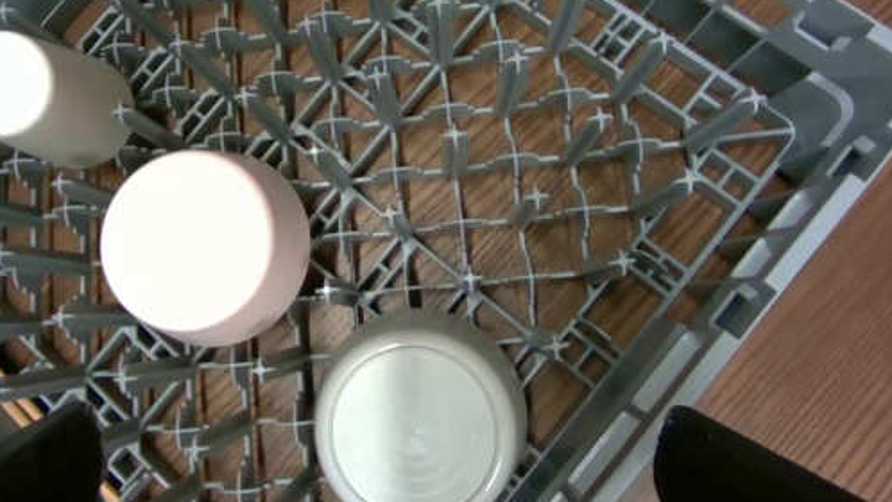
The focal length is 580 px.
The lateral shift required before the jaws line up with the small white cup seen at (36, 94) is 18.2 centimeters left.
The approach depth from the fingertips to the small white cup seen at (36, 94) is about 23.4 centimeters.
